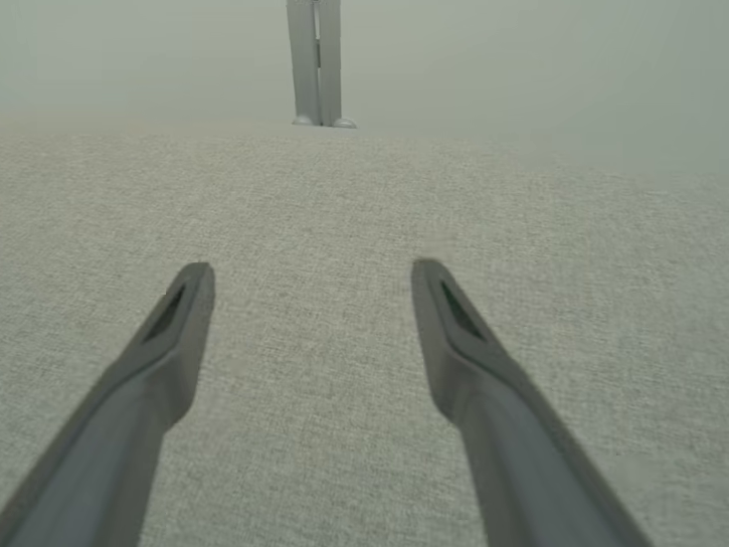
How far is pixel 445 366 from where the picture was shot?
88mm

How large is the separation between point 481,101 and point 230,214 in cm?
52.2

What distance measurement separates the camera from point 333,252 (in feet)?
0.90

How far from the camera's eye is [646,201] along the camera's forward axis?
1.083ft

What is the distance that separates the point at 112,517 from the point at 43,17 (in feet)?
3.12

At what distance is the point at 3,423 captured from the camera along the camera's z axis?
0.627 feet

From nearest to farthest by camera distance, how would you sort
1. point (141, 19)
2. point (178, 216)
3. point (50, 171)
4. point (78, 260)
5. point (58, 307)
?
1. point (58, 307)
2. point (78, 260)
3. point (178, 216)
4. point (50, 171)
5. point (141, 19)

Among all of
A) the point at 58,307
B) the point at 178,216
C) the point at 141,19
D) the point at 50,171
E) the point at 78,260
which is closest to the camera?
the point at 58,307

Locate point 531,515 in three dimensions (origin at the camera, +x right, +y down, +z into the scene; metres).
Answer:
(0.020, 0.030, 0.067)

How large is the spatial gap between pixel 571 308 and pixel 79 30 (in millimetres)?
852

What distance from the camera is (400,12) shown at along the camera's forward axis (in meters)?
0.66

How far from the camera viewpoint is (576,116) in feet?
2.32

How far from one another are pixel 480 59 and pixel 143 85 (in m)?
0.54

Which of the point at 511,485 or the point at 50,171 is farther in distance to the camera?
the point at 50,171

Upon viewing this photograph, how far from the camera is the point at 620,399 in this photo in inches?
8.42

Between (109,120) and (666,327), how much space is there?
1.530 ft

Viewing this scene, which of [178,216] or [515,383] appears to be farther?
[178,216]

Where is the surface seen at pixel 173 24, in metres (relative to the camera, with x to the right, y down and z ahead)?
(-0.293, -0.385, 0.708)

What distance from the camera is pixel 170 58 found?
74.2 centimetres

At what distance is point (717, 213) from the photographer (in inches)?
12.71

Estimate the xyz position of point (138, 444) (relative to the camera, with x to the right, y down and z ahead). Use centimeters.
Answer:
(-3.2, 2.4, 6.8)

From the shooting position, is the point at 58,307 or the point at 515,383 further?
the point at 58,307

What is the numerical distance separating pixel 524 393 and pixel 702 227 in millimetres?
288
